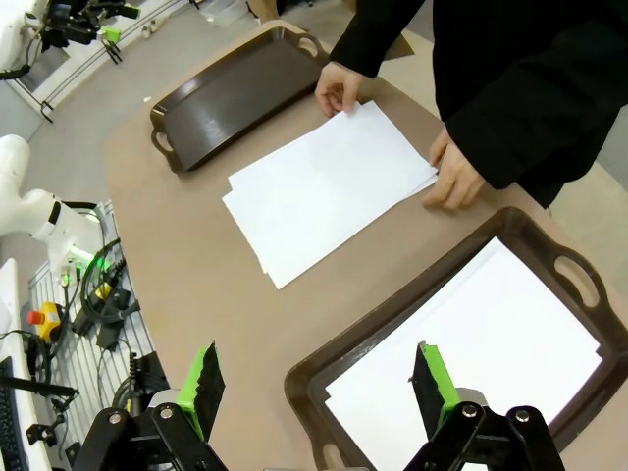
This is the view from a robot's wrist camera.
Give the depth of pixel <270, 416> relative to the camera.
42.5 cm
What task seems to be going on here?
Arranging or stacking sheets of paper
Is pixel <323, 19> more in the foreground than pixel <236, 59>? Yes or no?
no
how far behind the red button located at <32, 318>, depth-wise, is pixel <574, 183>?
60.1 cm
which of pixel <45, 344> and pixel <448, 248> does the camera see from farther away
pixel <45, 344>
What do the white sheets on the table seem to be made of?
They seem to be made of paper.
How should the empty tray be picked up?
Grip it by the handles at its two ends and lift it level.
